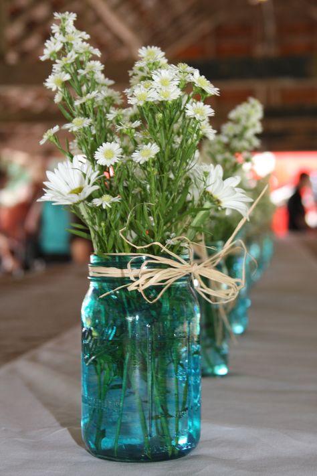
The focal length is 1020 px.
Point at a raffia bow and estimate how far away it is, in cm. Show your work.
Position in the image: (180, 268)
Opposite edges: (90, 275), (244, 263)
Span in the image = √((244 − 90)² + (275 − 263)²) = 154 px
Real span ≈ 10.1 cm
Distance = focal length × real span ÷ span in the image = 1020 × 10.1 ÷ 154 = 66.9 cm
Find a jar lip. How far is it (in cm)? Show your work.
Position in the image: (126, 259)
Opposite edges: (90, 261), (188, 258)
Span in the image = √((188 − 90)² + (261 − 258)²) = 98 px
Real span ≈ 6.4 cm
Distance = focal length × real span ÷ span in the image = 1020 × 6.4 ÷ 98 = 66.6 cm
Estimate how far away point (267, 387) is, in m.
0.842
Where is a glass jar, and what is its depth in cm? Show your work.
Position in the image: (140, 369)
Opposite edges: (130, 257), (146, 460)
Span in the image = √((146 − 130)² + (460 − 257)²) = 204 px
Real span ≈ 13.1 cm
Distance = focal length × real span ÷ span in the image = 1020 × 13.1 ÷ 204 = 65.5 cm
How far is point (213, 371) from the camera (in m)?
0.886
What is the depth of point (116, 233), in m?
0.665
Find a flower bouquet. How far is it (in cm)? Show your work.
Position in the image: (138, 240)
Opposite edges: (74, 16), (154, 458)
Span in the image = √((154 − 74)² + (458 − 16)²) = 449 px
Real span ≈ 29.2 cm
Distance = focal length × real span ÷ span in the image = 1020 × 29.2 ÷ 449 = 66.3 cm
